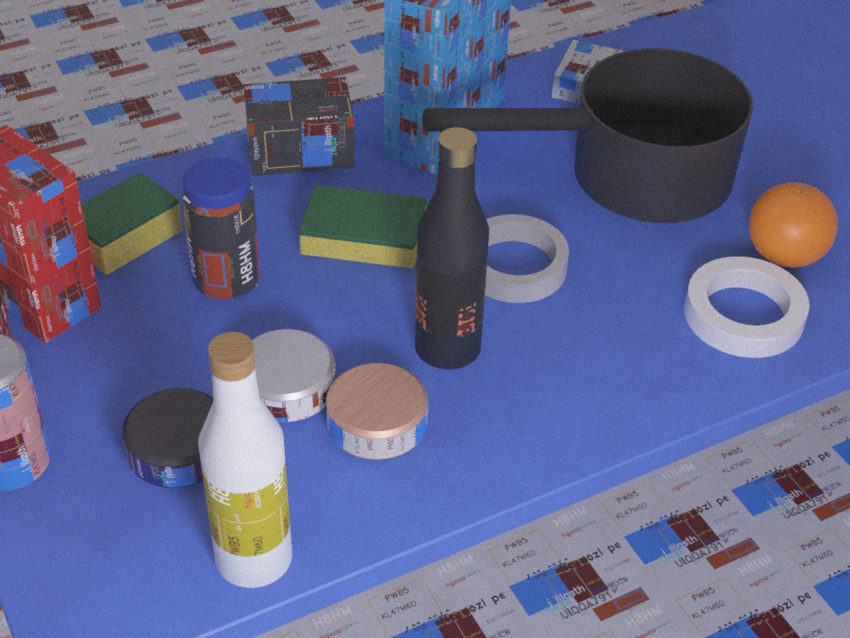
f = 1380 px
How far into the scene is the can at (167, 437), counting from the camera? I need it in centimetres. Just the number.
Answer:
111
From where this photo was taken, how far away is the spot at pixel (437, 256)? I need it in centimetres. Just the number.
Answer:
113
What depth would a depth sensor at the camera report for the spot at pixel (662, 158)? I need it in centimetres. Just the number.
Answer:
131
